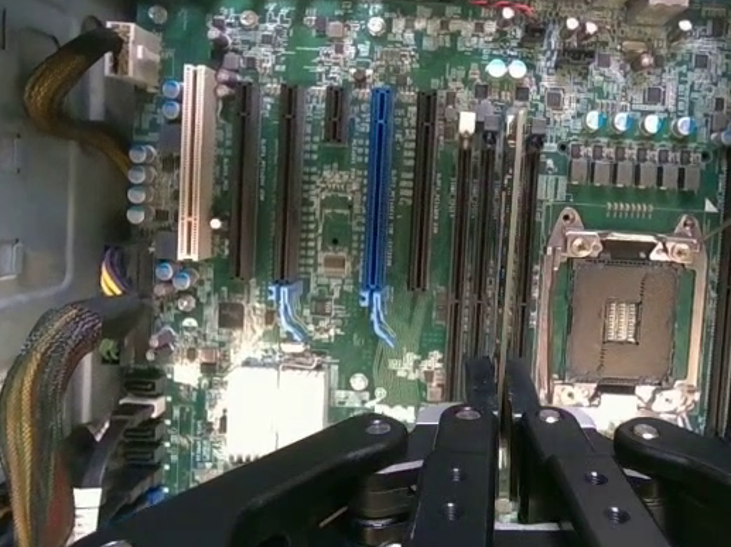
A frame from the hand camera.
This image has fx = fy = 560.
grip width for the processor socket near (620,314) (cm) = 4.8
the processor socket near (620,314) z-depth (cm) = 25.8
